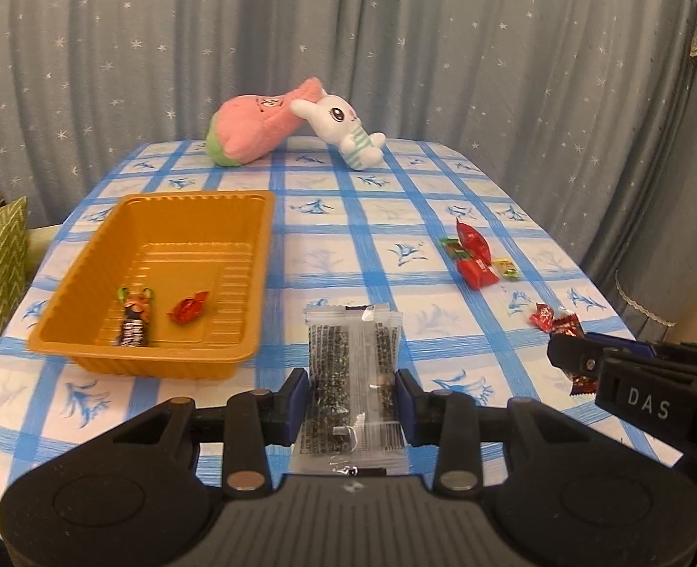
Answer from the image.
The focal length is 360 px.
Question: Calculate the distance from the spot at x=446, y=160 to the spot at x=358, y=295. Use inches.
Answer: The distance is about 21.1in.

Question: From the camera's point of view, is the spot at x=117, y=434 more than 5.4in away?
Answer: no

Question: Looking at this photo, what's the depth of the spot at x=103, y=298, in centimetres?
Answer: 33.3cm, roughly.

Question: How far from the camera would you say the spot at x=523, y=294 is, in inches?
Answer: I'd estimate 17.0in.

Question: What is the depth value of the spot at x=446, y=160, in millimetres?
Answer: 791mm, roughly.

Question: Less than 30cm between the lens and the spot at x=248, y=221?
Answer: no

